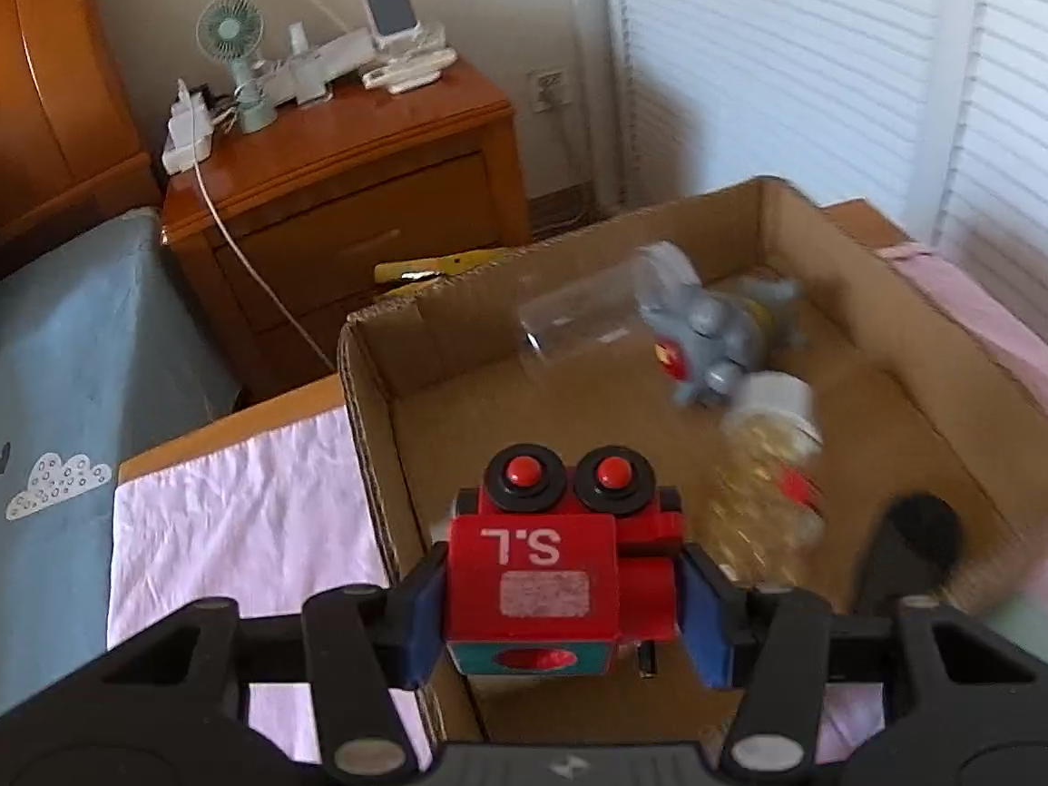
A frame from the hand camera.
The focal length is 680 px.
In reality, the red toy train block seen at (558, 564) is 0.046 metres wide.
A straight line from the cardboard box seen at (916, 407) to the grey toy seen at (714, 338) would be 0.112 metres long.
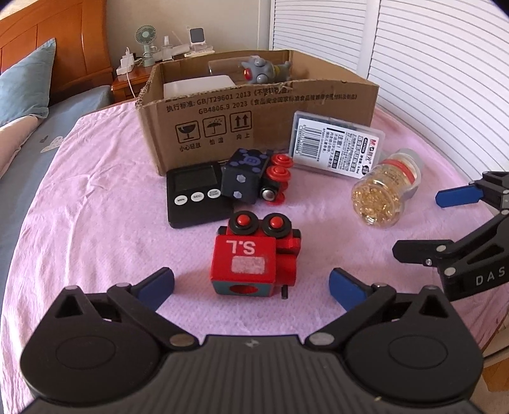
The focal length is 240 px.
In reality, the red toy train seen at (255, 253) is 0.050 metres wide.
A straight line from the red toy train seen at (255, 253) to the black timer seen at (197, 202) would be 0.077 metres long.
